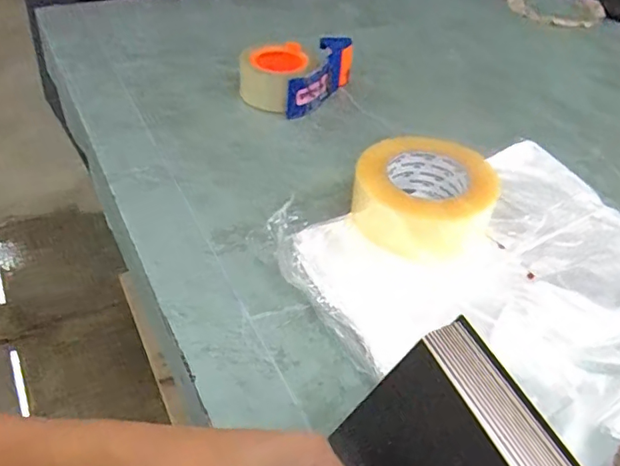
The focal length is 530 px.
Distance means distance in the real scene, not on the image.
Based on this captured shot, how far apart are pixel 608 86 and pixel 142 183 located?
2.680 ft

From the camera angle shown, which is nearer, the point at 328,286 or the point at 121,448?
the point at 121,448

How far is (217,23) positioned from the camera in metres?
1.066

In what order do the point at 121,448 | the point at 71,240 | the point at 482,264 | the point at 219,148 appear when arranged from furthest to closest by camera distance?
the point at 71,240 > the point at 219,148 > the point at 482,264 > the point at 121,448

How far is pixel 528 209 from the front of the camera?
1.829 feet

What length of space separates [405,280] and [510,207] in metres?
0.160

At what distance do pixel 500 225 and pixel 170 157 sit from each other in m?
0.384

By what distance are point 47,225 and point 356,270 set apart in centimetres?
151.7

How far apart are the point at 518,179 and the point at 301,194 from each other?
0.245 m

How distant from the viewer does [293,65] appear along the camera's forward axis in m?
0.743

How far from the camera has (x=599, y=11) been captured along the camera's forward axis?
111.3 cm

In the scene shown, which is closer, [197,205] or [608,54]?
[197,205]

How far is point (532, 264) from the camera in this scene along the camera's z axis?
1.638ft

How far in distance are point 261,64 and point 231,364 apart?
1.449 ft

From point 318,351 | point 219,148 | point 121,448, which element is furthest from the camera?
point 219,148

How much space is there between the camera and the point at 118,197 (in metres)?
0.585

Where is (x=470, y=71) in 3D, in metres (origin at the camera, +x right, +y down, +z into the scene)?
(0.264, -0.265, 0.874)

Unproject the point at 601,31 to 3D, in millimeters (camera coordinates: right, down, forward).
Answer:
(577, -397, 1049)

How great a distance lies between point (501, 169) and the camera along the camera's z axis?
59.8cm

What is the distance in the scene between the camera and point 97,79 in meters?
0.908

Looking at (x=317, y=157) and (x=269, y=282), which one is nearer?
(x=269, y=282)

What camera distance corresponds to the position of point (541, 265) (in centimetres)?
49.8

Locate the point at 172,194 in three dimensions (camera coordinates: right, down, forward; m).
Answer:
(-0.152, -0.042, 0.585)
